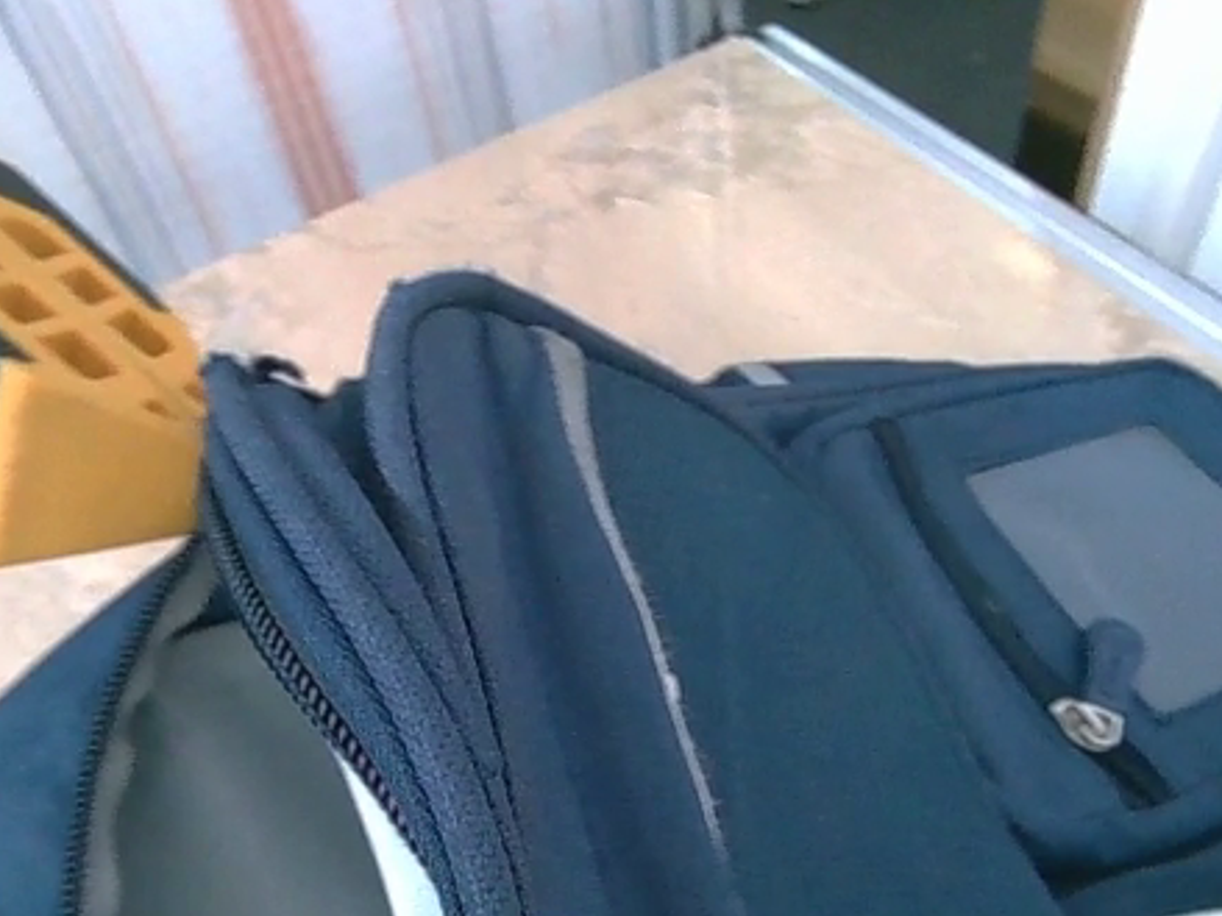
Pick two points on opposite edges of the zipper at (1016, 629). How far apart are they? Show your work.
Actual span: about 11.9 cm
Edges: (880, 453), (1153, 805)
Apparent span = sqrt((1153 - 880)^2 + (805 - 453)^2) = 445 px
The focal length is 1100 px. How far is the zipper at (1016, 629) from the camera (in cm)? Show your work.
Depth = focal length * actual span / apparent span = 1100 * 11.9 / 445 = 29.4 cm
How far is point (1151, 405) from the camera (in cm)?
33.7
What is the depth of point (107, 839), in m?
0.16
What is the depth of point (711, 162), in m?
0.55
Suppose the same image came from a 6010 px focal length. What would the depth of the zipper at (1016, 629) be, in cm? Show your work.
Depth = focal length * actual span / apparent span = 6010 * 11.9 / 445 = 160.7 cm
